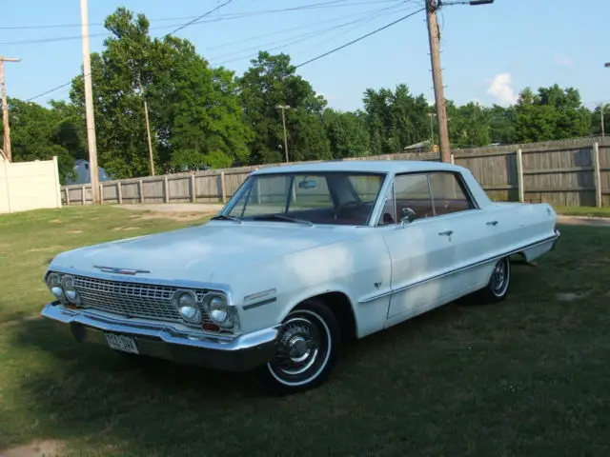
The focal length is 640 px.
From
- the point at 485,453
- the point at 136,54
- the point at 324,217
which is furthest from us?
the point at 136,54

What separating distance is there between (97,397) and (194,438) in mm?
1050

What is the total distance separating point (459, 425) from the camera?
11.5 feet

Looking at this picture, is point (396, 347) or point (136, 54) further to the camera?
point (136, 54)

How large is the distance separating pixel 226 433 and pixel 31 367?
2.18m

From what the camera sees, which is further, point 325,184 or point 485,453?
point 325,184

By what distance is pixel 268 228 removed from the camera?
498 centimetres

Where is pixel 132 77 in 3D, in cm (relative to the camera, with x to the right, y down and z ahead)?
(-1531, -1337, 5634)

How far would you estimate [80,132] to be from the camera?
65.6 metres

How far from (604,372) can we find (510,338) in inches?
38.3

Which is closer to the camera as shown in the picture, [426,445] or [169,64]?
[426,445]

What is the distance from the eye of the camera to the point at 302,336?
411 cm

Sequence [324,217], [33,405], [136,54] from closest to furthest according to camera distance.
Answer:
[33,405] < [324,217] < [136,54]

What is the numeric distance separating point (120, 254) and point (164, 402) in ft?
3.38

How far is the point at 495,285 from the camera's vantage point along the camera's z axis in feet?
20.5

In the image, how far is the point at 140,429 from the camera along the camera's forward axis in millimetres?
3678

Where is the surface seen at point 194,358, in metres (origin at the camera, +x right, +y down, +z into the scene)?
(-0.64, 0.76, 3.70)

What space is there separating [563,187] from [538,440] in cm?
1594

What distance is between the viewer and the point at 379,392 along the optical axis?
4.11 meters

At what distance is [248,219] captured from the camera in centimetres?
533

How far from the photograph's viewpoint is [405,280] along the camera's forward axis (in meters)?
4.76

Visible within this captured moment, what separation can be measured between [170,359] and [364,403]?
48.0 inches

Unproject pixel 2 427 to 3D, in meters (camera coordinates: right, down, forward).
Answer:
(-1.81, 1.19, 3.80)
